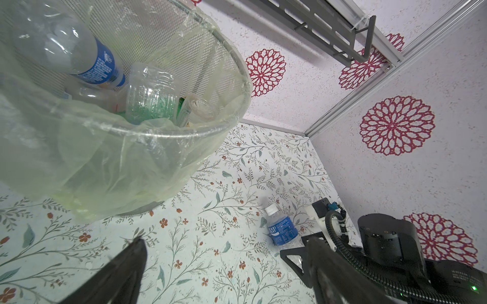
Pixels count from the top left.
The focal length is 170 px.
Operator: need to line up on the Pocari bottle at (x=53, y=38), how much each way
Reply in plain English.
Robot: That's 0.191 meters to the left and 0.107 meters up.
Operator: Left or right: which way must the jaws travel to line up with the blue label at (x=283, y=231)? Reply in plain English.
Robot: Right, I think.
